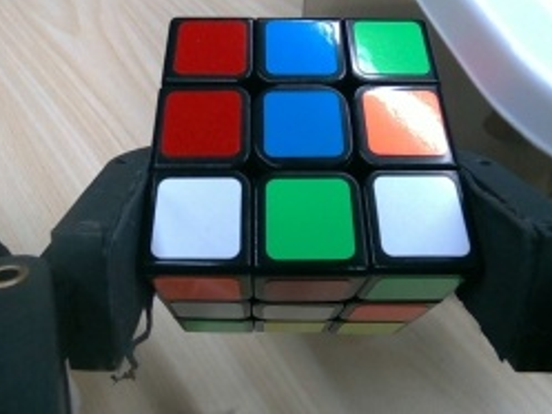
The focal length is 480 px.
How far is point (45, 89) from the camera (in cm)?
25.8
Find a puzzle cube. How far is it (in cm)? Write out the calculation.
Position in the image: (311, 242)
Edges: (150, 174), (456, 178)
Size in pixels = √((456 - 150)² + (178 - 174)²) = 306 px
Actual size ≈ 4.8 cm
Depth = focal length · actual size / size in pixels = 480 · 4.8 / 306 = 7.5 cm
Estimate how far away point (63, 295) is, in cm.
6.3
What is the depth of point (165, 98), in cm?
8.1
